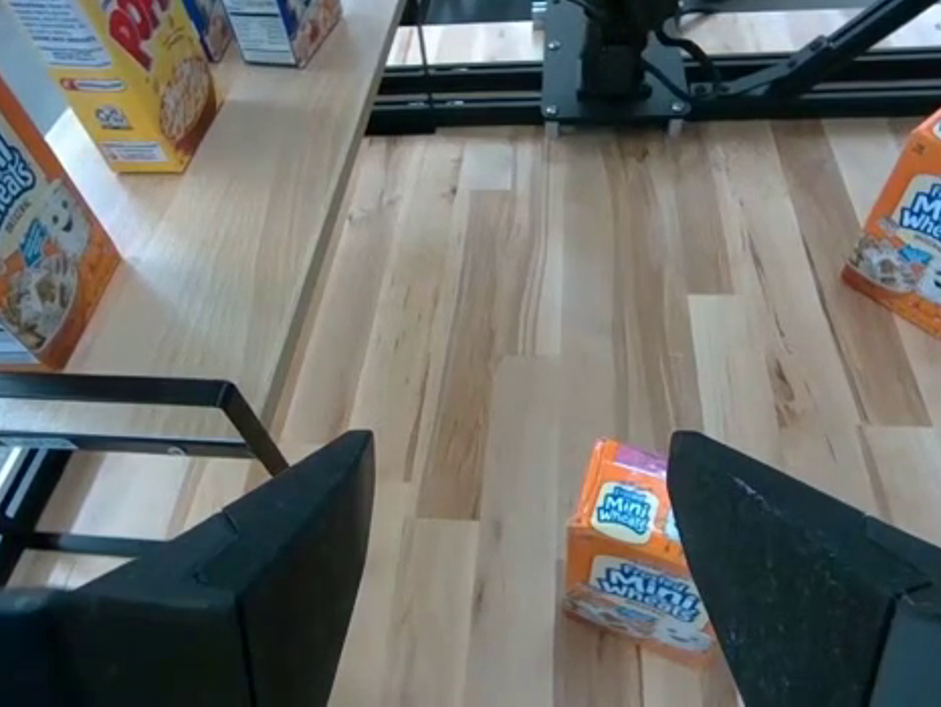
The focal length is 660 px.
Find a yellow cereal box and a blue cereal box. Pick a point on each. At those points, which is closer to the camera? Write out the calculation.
Yellow cereal box: at (110, 27), depth: about 29.8 cm
Blue cereal box: at (301, 11), depth: about 40.4 cm
Compare the depths: 29.8 < 40.4
Answer: yellow cereal box
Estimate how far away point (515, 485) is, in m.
0.388
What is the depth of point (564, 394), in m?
0.423
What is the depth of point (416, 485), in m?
0.394
